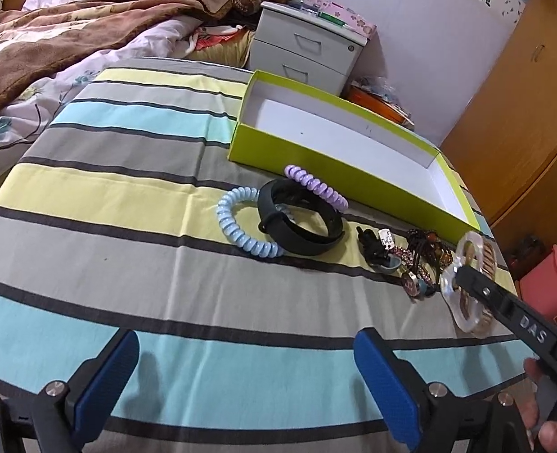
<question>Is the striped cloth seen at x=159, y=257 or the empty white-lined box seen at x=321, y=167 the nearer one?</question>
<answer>The striped cloth.</answer>
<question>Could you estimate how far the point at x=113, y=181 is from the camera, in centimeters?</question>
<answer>16 centimeters.</answer>
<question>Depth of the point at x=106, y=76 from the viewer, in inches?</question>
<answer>10 inches.</answer>
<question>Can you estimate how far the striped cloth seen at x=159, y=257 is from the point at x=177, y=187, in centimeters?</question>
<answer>6 centimeters.</answer>
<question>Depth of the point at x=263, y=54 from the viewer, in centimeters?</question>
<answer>92 centimeters.</answer>
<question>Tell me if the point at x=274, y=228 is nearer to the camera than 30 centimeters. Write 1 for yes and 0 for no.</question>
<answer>1</answer>
